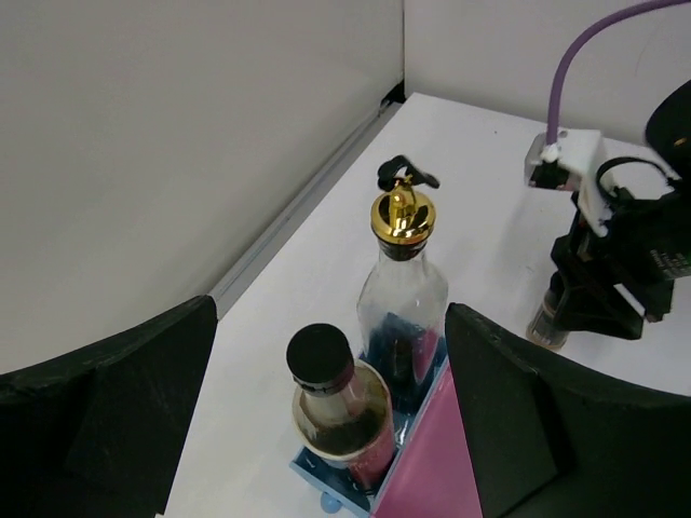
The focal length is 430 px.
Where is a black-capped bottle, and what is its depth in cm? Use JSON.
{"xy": [329, 401], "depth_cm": 22.1}
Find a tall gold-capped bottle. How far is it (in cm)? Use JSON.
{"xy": [402, 283], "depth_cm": 26.6}
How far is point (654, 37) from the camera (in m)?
0.528
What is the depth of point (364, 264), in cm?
54.4
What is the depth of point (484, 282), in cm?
50.8
